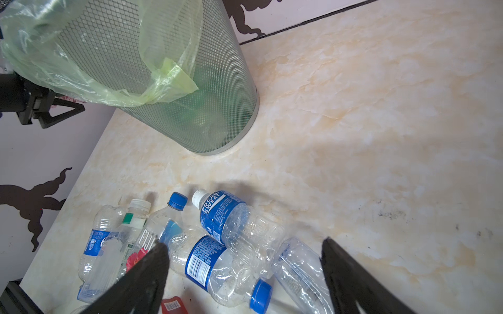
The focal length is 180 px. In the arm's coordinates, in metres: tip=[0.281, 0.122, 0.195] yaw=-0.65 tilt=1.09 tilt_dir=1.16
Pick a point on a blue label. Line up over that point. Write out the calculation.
Blue label: at (207, 251)
Going straight down, the gripper lands at: (295, 259)
Offset right in the picture ~ -0.116 m
Offset up in the picture ~ 0.011 m
Picture right, in the arm's axes = (cos(yaw), sin(yaw)) = (cos(-0.65), sin(-0.65)) = (0.796, -0.605)
Picture up, in the arm's axes = (-sin(yaw), cos(yaw)) = (0.605, 0.796)
Move = offset right * picture right + offset up * picture up = -0.116 * (0.796, -0.605) + 0.011 * (0.605, 0.796) = (-0.086, 0.079) m
Target = tip + move = (0.281, 0.122) + (-0.086, 0.079) = (0.195, 0.201) m
Length of the move = sqrt((-0.086)**2 + 0.079**2) = 0.117 m
Lined up already (within 0.02 m)? 0.117 >= 0.02, so no
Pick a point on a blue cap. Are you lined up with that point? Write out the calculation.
Blue cap: at (262, 291)
Going straight down, the gripper lands at: (295, 259)
Offset right in the picture ~ -0.046 m
Offset up in the picture ~ -0.030 m
Picture right, in the arm's axes = (cos(yaw), sin(yaw)) = (cos(-0.65), sin(-0.65)) = (0.796, -0.605)
Picture up, in the arm's axes = (-sin(yaw), cos(yaw)) = (0.605, 0.796)
Move = offset right * picture right + offset up * picture up = -0.046 * (0.796, -0.605) + (-0.030) * (0.605, 0.796) = (-0.055, 0.004) m
Target = tip + move = (0.281, 0.122) + (-0.055, 0.004) = (0.226, 0.126) m
Length of the move = sqrt((-0.055)**2 + 0.004**2) = 0.055 m
Lined up (within 0.02 m)? 0.055 >= 0.02, so no
